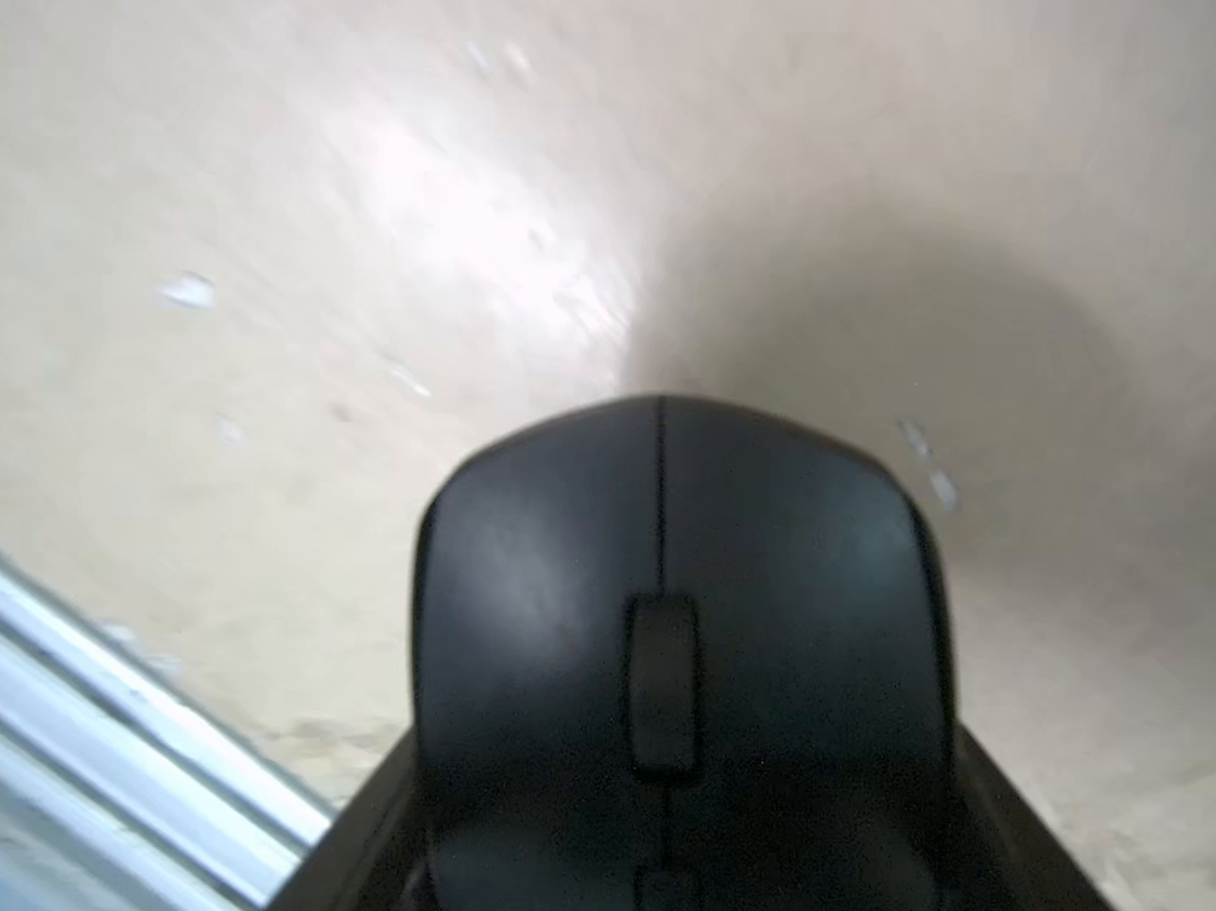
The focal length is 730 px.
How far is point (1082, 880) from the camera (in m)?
0.068
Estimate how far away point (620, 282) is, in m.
0.115
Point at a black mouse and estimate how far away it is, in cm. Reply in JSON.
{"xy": [682, 646], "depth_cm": 7.1}
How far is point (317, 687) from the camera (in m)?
0.155
